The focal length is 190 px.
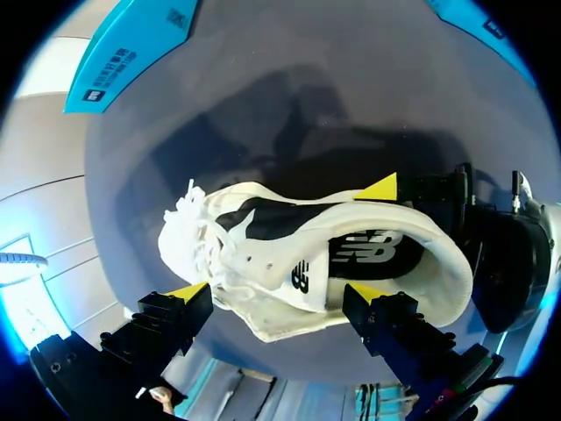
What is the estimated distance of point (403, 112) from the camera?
0.435 ft

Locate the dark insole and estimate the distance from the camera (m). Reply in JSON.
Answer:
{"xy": [372, 254], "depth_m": 0.137}

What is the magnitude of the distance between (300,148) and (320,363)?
1.068 ft

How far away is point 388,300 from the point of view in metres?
0.073

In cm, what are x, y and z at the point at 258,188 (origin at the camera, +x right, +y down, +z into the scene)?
(-2.1, -2.6, 18.3)

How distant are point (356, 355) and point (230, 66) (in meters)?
0.445

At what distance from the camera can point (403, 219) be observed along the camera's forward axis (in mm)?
90

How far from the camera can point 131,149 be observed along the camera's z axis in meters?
0.247

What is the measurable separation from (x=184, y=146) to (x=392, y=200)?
0.240 m

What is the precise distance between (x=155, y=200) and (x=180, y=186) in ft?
0.223

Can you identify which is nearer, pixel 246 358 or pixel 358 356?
pixel 358 356

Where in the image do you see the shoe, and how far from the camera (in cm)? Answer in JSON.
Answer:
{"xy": [289, 264], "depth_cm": 9.2}

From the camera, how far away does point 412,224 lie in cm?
8.8

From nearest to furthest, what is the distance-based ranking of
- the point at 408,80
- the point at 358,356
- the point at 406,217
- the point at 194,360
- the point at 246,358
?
1. the point at 406,217
2. the point at 408,80
3. the point at 358,356
4. the point at 246,358
5. the point at 194,360

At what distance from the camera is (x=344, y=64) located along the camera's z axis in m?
0.136

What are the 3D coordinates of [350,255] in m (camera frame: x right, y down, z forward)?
(0.059, 0.034, 0.144)

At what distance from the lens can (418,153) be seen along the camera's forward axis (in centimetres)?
13.9

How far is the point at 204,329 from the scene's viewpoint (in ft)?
0.957
